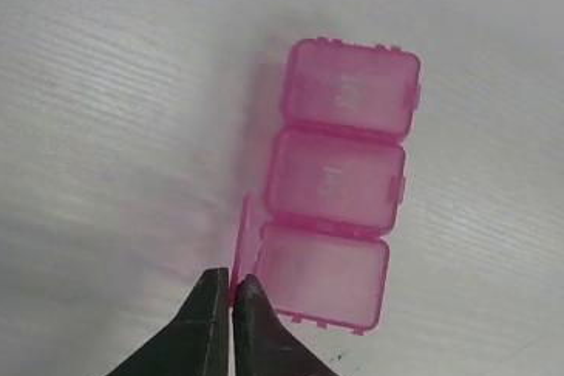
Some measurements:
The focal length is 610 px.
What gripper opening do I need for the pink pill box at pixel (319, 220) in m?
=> 0.04 m.
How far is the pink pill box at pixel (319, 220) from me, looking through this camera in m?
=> 0.19 m.
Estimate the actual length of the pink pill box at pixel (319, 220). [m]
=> 0.09 m.
